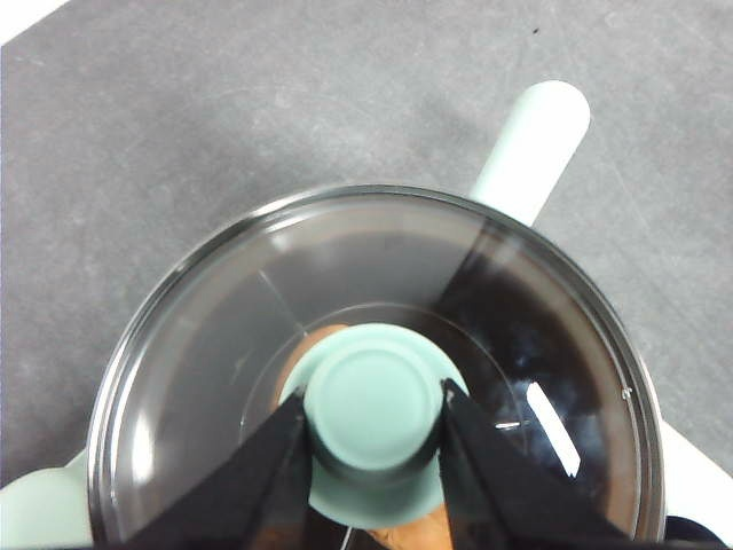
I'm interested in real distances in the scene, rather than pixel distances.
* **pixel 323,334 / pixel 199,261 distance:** 4.8cm.
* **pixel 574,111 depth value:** 21.6cm.
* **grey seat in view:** 0.
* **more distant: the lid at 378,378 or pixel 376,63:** Pixel 376,63.
